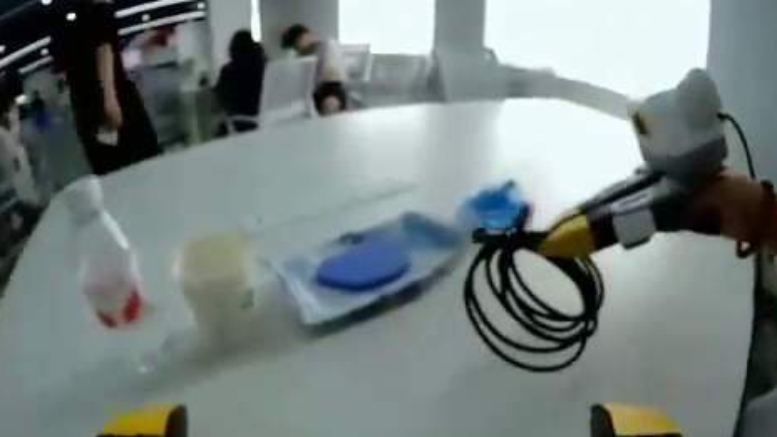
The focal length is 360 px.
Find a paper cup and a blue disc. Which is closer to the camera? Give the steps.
Paper cup: at (216, 288), depth ≈ 25.1 cm
Blue disc: at (377, 260), depth ≈ 38.3 cm
Depths: 25.1 < 38.3
Closer: paper cup
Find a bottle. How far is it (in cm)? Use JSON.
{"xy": [109, 277], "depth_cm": 20.2}
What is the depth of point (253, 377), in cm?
26.7
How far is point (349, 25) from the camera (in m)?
3.556
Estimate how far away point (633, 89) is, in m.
1.587
